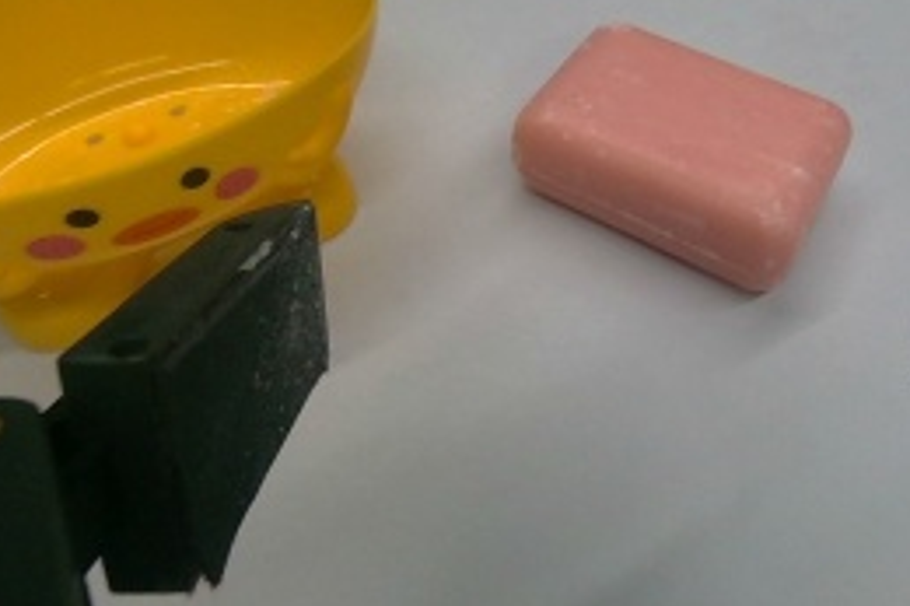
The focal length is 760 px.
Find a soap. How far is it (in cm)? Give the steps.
Pixel: (687, 148)
Edge pixels: (548, 84), (818, 210)
Span in pixels = √((818 - 548)² + (210 - 84)²) = 298 px
Real span ≈ 7.3 cm
Distance = focal length × real span / span in pixels = 760 × 7.3 / 298 = 18.6 cm
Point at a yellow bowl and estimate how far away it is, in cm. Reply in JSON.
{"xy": [110, 103], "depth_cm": 19.3}
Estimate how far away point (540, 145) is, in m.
0.19
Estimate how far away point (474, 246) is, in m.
0.20
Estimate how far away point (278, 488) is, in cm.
15.6
